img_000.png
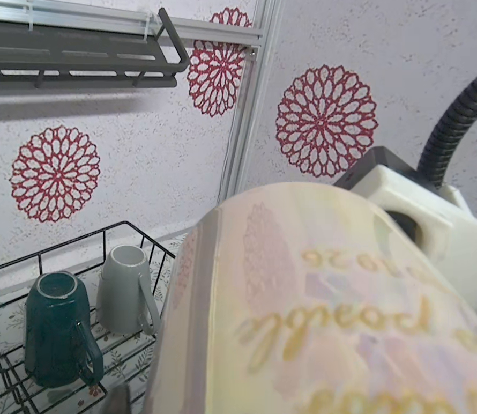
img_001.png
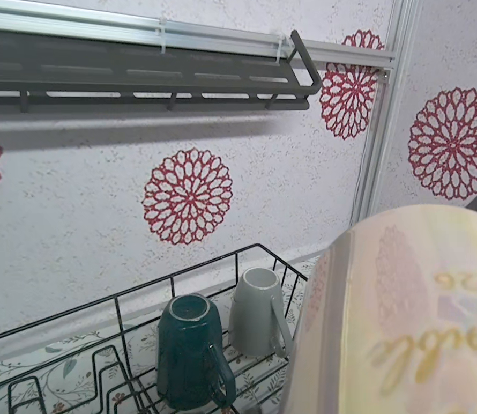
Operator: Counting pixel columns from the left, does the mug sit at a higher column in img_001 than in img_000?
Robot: yes
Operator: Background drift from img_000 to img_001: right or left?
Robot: right
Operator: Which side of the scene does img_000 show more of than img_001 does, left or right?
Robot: right
